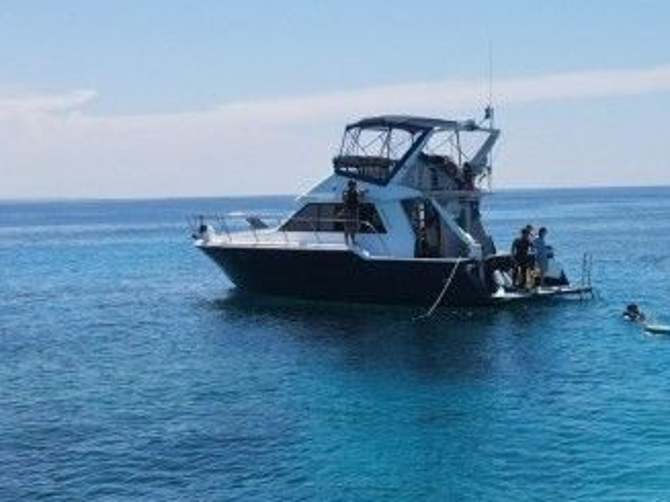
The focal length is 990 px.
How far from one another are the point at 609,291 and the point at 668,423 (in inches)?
1132

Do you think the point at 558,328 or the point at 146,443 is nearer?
the point at 146,443

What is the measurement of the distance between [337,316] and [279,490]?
22609 millimetres

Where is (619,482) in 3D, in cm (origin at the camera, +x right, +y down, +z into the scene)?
(564, 460, 1927)

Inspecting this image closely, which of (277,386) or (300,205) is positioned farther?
(300,205)

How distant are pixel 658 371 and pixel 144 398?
15.2m

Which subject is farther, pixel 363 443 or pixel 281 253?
pixel 281 253

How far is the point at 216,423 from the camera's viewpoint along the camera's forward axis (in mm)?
26107

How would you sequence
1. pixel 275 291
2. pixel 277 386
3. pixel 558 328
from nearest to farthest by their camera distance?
pixel 277 386 < pixel 558 328 < pixel 275 291

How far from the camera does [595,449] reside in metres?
21.7

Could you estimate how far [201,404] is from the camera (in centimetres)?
2823

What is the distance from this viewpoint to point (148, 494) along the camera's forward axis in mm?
20502

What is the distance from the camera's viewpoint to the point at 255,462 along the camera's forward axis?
22.3 metres

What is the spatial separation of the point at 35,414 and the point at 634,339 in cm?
2019

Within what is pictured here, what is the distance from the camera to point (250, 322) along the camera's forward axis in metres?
42.5

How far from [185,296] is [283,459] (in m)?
33.7

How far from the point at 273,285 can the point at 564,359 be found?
1736 cm

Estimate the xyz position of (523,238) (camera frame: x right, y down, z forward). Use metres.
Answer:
(8.90, -0.54, 45.80)

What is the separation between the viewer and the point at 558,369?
101 feet

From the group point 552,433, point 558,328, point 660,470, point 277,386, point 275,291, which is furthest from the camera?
point 275,291

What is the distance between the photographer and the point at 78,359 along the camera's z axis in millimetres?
36734

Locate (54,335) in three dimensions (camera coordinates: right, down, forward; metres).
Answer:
(-11.37, 3.40, 43.15)

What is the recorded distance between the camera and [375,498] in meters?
19.5
